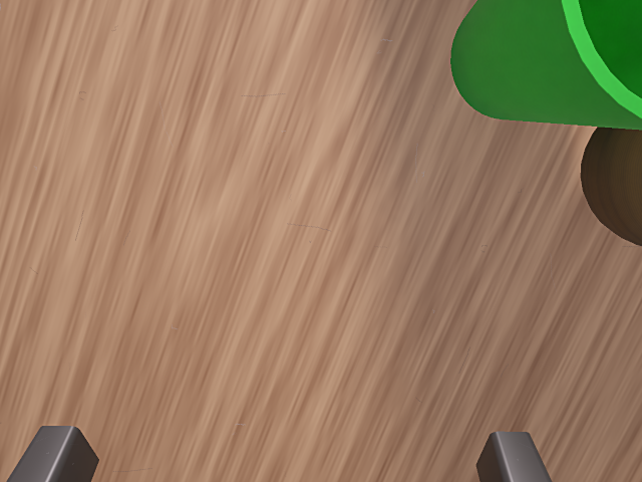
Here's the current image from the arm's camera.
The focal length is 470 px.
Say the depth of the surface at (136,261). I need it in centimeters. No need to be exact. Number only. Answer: 18
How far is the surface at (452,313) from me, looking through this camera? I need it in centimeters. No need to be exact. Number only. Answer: 19
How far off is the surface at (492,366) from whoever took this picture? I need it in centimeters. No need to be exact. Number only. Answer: 20
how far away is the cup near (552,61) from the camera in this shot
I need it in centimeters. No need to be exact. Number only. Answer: 10
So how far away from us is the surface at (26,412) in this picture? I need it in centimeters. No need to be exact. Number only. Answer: 19
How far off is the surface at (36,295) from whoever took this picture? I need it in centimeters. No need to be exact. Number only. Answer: 18
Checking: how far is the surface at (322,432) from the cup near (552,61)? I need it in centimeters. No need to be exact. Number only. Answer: 16
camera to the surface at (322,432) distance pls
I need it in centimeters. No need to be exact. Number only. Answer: 20
